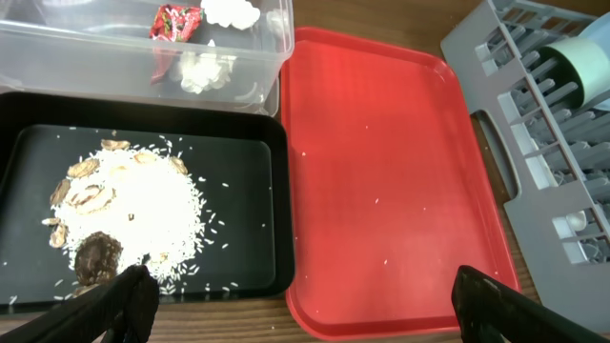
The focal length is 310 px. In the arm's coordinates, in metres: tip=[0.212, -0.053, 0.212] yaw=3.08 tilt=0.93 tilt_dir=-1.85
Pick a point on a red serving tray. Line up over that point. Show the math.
Red serving tray: at (396, 222)
Where the gripper would land: (236, 304)
Offset right in the picture ≈ 0.184 m
Offset up in the picture ≈ 0.097 m
Picture right, in the arm's axes = (cos(yaw), sin(yaw)) = (cos(3.08), sin(3.08)) = (-0.998, 0.062)
Picture up, in the arm's axes = (-sin(yaw), cos(yaw)) = (-0.062, -0.998)
Move = offset right × picture right + offset up × picture up = 0.184 × (-0.998, 0.062) + 0.097 × (-0.062, -0.998) = (-0.190, -0.085) m
Goal = tip + move = (0.212, -0.053) + (-0.190, -0.085) = (0.022, -0.138) m
Length of the move = √((-0.190)² + (-0.085)²) = 0.208 m
Lined up before moving (within 0.02 m)? 0.208 ≥ 0.02, so no
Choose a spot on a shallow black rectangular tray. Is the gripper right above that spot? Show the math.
Shallow black rectangular tray: at (235, 156)
Where the gripper would land: (236, 304)
Offset right in the picture ≈ -0.017 m
Offset up in the picture ≈ 0.154 m
Picture right, in the arm's axes = (cos(yaw), sin(yaw)) = (cos(3.08), sin(3.08)) = (-0.998, 0.062)
Picture up, in the arm's axes = (-sin(yaw), cos(yaw)) = (-0.062, -0.998)
Move = offset right × picture right + offset up × picture up = -0.017 × (-0.998, 0.062) + 0.154 × (-0.062, -0.998) = (0.007, -0.155) m
Goal = tip + move = (0.212, -0.053) + (0.007, -0.155) = (0.219, -0.208) m
Length of the move = √(0.007² + (-0.155)²) = 0.155 m
Lined up (within 0.02 m)? 0.155 ≥ 0.02, so no
